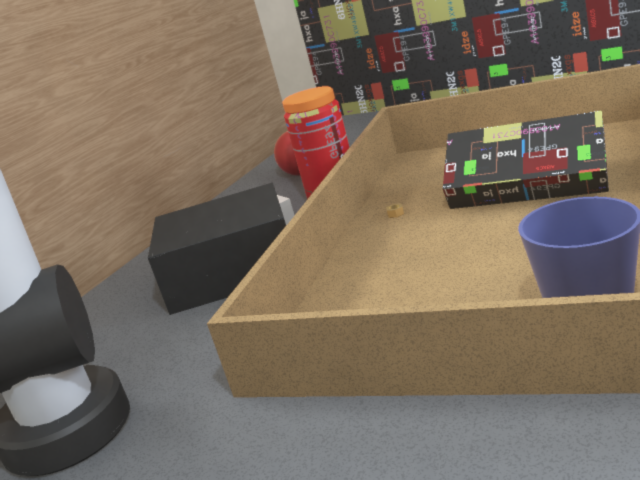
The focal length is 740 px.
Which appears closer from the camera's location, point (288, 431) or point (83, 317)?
point (288, 431)

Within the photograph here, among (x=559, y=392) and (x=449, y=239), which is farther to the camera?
(x=449, y=239)

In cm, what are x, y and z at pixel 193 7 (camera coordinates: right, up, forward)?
(-21.7, 39.9, 127.1)

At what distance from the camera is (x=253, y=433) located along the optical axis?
584 mm

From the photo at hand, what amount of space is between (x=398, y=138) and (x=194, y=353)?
0.530 metres

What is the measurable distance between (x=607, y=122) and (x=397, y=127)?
0.294 m

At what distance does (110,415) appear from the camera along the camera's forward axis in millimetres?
621

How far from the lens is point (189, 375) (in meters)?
0.691

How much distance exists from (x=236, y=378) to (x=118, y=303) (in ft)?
1.030

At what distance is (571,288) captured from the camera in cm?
56.1

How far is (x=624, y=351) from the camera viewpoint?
1.648 ft

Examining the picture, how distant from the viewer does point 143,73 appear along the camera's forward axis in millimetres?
1161

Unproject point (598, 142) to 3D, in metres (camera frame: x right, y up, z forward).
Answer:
(0.306, 0.107, 0.814)

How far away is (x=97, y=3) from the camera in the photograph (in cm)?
108.2

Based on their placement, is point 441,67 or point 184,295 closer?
point 184,295

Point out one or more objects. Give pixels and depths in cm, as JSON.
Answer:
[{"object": "box", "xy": [212, 246], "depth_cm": 79.9}]

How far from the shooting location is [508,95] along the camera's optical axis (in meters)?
1.037

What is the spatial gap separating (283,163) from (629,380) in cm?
71.0
